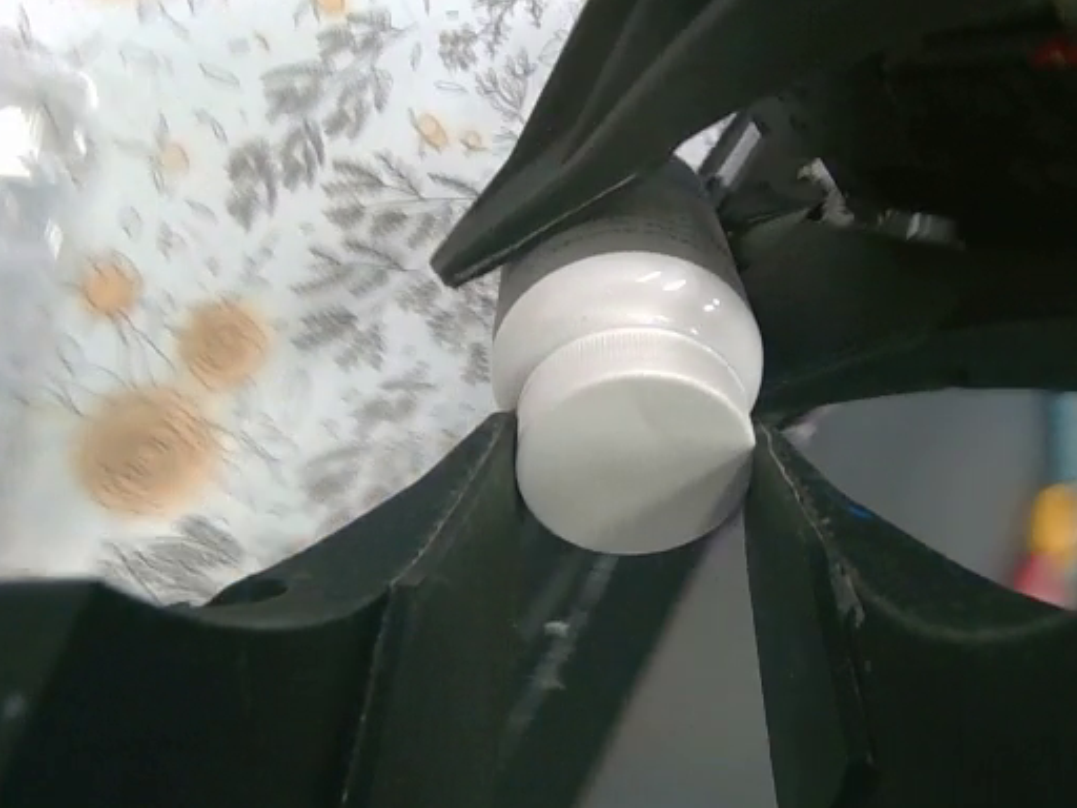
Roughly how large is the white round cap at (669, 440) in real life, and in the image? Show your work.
True size ≈ 3.7 cm
Endpoints: (518, 440), (754, 440)
Size in the image = 754 − 518 = 236 px
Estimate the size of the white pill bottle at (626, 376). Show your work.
True size ≈ 5.9 cm
Endpoints: (571, 227), (688, 541)
Size in the image = √((688 − 571)² + (541 − 227)²) = 335 px
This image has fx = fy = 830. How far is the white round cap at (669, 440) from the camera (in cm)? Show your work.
Depth = focal length × true size ÷ size in the image = 830 × 3.7 ÷ 236 = 13.0 cm
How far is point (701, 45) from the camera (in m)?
0.13
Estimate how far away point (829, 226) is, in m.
0.20
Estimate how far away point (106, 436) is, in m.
0.26
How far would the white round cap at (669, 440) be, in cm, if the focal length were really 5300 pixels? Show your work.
Depth = focal length × true size ÷ size in the image = 5300 × 3.7 ÷ 236 = 83.1 cm
